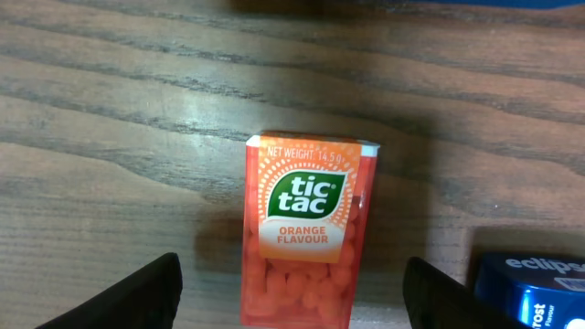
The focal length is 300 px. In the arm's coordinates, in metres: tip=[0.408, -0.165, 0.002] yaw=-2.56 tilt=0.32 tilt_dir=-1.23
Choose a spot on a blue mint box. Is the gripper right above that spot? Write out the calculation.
Blue mint box: pixel (536, 283)
Going straight down, the gripper lands at: (286, 274)
Error right in the image: about 0.073 m
Error up in the image: about 0.004 m
Image right, in the arm's axes = (cos(yaw), sin(yaw)) = (cos(-2.56), sin(-2.56)) = (-0.836, -0.549)
Image up, in the arm's axes = (-sin(yaw), cos(yaw)) = (0.549, -0.836)
Move = error right * image right + error up * image up = 0.073 * (-0.836, -0.549) + 0.004 * (0.549, -0.836) = (-0.059, -0.043) m
Target = tip + move = (0.408, -0.165) + (-0.059, -0.043) = (0.349, -0.208) m
Length of the move = sqrt((-0.059)^2 + (-0.043)^2) = 0.073 m
Lined up (within 0.02 m)? 0.073 >= 0.02, so no
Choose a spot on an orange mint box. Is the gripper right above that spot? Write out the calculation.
Orange mint box: pixel (306, 201)
Going straight down, the gripper lands at: (286, 274)
Error right in the image: about 0.006 m
Error up in the image: about 0.026 m
Image right, in the arm's axes = (cos(yaw), sin(yaw)) = (cos(-2.56), sin(-2.56)) = (-0.836, -0.549)
Image up, in the arm's axes = (-sin(yaw), cos(yaw)) = (0.549, -0.836)
Move = error right * image right + error up * image up = 0.006 * (-0.836, -0.549) + 0.026 * (0.549, -0.836) = (0.009, -0.025) m
Target = tip + move = (0.408, -0.165) + (0.009, -0.025) = (0.417, -0.190) m
Length of the move = sqrt(0.009^2 + (-0.025)^2) = 0.027 m
Lined up (within 0.02 m)? 0.027 >= 0.02, so no
